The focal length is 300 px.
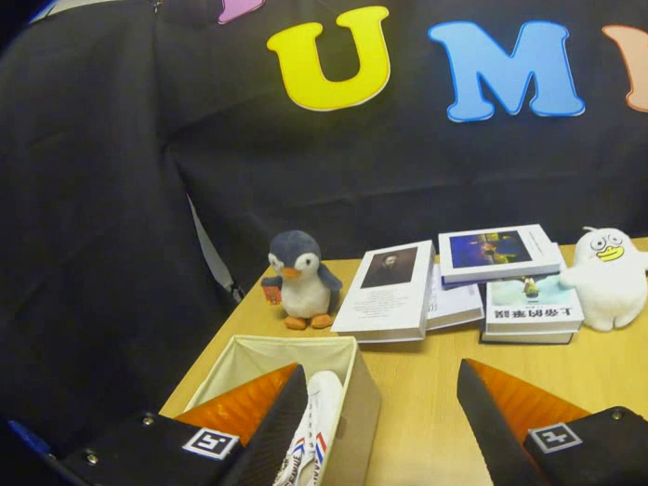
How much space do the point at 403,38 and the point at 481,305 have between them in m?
0.72

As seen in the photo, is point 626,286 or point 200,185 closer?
point 626,286

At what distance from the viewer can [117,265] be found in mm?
773

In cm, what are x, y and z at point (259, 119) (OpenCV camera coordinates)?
(-20.0, -40.7, 81.0)

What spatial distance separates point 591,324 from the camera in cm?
35.8

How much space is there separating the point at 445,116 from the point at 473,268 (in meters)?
0.43

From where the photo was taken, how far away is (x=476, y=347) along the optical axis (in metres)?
0.45

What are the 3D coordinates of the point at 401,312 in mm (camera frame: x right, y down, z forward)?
(127, 136, 491)

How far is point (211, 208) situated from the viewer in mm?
1040

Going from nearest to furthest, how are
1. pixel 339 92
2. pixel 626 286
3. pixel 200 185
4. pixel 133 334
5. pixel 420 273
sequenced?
pixel 626 286 → pixel 420 273 → pixel 339 92 → pixel 133 334 → pixel 200 185

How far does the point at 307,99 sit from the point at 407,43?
1.028ft

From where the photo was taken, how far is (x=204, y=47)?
2.391ft

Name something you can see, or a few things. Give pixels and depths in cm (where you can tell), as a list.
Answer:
- open beige fabric storage box [346,356]: 36.2 cm
- grey penguin plush [302,279]: 59.7 cm
- wooden table [642,367]
- white duck plush [611,277]: 32.6 cm
- white shoe [315,433]

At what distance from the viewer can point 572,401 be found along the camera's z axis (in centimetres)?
27.3

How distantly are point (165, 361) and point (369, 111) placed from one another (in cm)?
107.7

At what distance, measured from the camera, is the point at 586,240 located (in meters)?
0.40

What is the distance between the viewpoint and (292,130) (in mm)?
799

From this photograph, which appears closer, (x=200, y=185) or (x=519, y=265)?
(x=519, y=265)
